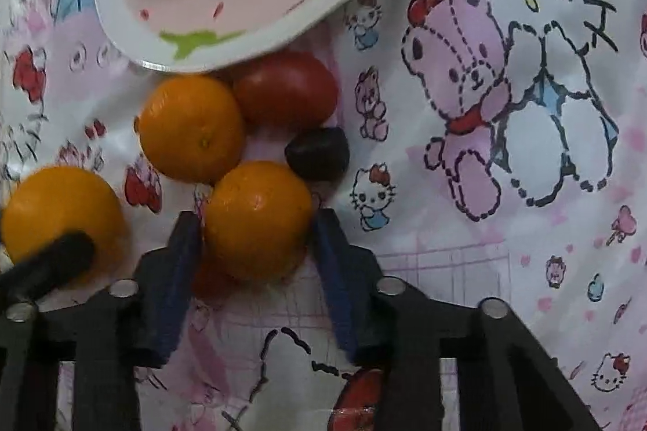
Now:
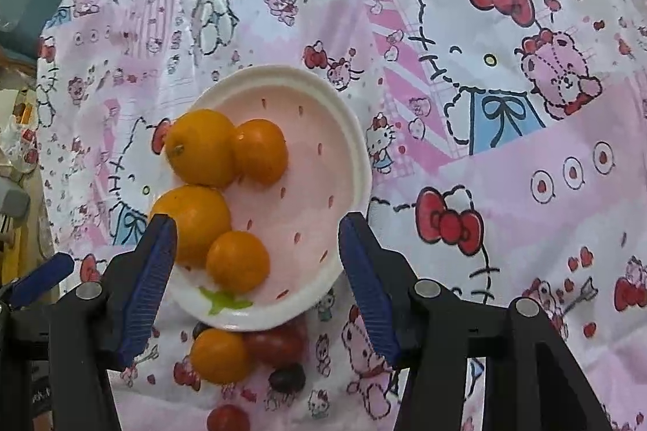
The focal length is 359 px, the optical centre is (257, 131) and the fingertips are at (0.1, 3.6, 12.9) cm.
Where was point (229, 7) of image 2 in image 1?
out of view
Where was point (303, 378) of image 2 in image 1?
[344, 148]
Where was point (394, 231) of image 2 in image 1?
out of view
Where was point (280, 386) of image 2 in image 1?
[300, 163]
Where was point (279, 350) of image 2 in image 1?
[294, 97]
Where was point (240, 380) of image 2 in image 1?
[229, 167]
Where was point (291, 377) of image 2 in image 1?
[326, 144]
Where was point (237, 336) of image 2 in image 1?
[220, 82]
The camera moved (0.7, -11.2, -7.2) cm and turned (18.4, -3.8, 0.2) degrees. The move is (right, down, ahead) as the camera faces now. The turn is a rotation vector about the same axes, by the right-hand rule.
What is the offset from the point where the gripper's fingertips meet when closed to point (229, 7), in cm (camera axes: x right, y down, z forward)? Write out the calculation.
Same point in image 1: out of view, so can't triangulate
Depth ≈ 33.0 cm
Right of the camera ≈ -2.7 cm
Down from the camera ≈ -11.9 cm
From the fingertips = (right, down, depth) - fingertips = (-2.7, -11.9, 33.0) - (0.1, 3.6, 12.9) = (-2.8, -15.5, 20.1) cm
Between the fingers? no
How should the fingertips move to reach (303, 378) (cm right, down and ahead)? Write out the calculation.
Same point in image 1: (344, 148)
Lens distortion: too large to triangulate
Depth ≈ 18.8 cm
Right of the camera ≈ 3.0 cm
Down from the camera ≈ 15.8 cm
From the fingertips = (right, down, depth) - fingertips = (3.0, 15.8, 18.8) - (0.1, 3.6, 12.9) = (2.9, 12.2, 5.9) cm
Between the fingers? no
